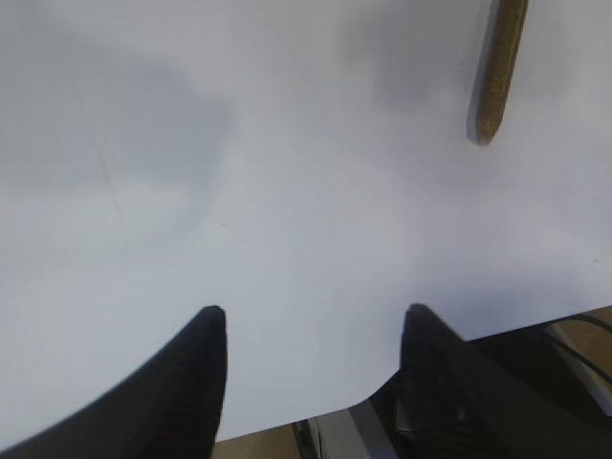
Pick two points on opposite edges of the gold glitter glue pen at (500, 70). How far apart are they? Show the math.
Real size ≈ 1.4 cm
Endpoints: (486, 68), (512, 73)
Size in pixels = sqrt((512 - 486)^2 + (73 - 68)^2) = 26 px
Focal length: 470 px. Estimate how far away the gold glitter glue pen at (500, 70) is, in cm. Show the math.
Distance from the camera = focal length * real size / size in pixels = 470 * 1.4 / 26 = 25.3 cm
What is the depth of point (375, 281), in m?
0.290
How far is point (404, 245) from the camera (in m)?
0.288
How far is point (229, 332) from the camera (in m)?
0.283
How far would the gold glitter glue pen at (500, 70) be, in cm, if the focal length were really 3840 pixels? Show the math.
Distance from the camera = focal length * real size / size in pixels = 3840 * 1.4 / 26 = 206.8 cm
